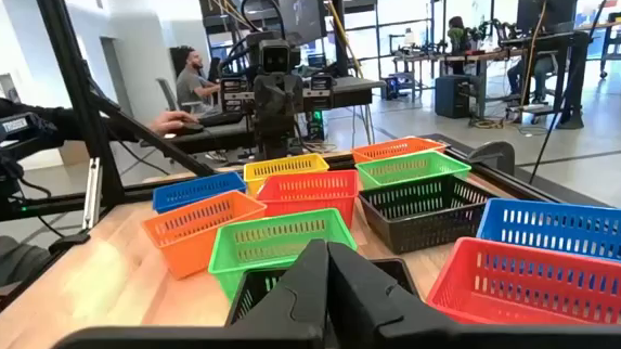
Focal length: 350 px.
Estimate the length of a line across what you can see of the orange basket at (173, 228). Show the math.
Physical size: about 14.4 cm
Edge pixels: (161, 250), (265, 209)
Size in pixels = sqrt((265 - 161)^2 + (250 - 209)^2) = 112 px
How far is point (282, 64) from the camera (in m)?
0.589
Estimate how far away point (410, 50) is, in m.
4.662
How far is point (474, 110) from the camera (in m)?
4.500
